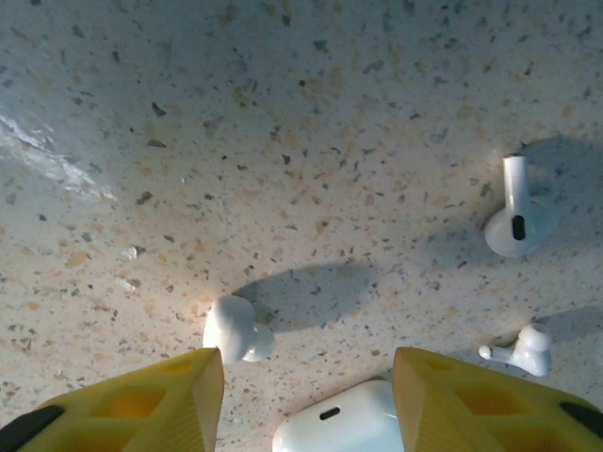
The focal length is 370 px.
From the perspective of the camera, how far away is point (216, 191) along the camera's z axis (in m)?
0.092

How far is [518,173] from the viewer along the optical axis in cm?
10.3

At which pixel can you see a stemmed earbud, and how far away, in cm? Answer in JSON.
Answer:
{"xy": [517, 221], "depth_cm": 10.4}

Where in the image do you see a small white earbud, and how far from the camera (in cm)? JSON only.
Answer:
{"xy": [234, 330], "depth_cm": 10.4}

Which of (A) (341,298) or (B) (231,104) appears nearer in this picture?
(B) (231,104)

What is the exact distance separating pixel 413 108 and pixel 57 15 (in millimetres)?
77

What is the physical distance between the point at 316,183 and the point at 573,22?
0.244 feet

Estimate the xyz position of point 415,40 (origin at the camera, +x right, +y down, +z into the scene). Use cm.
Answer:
(2.6, -4.3, 8.3)

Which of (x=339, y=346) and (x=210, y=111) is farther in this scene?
(x=339, y=346)

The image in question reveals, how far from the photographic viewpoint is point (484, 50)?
88 millimetres

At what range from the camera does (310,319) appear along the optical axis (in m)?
0.126

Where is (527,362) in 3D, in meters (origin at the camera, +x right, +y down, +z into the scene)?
(0.096, 0.057, 0.156)

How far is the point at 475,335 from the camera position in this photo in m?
0.155

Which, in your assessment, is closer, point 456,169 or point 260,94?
point 260,94

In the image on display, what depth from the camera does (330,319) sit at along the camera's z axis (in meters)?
0.128

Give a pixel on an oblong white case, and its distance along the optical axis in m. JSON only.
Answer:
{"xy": [334, 428], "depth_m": 0.138}

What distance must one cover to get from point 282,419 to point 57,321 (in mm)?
97

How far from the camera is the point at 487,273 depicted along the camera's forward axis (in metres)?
0.135

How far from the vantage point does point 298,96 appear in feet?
0.276

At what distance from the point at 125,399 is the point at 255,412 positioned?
0.089 meters
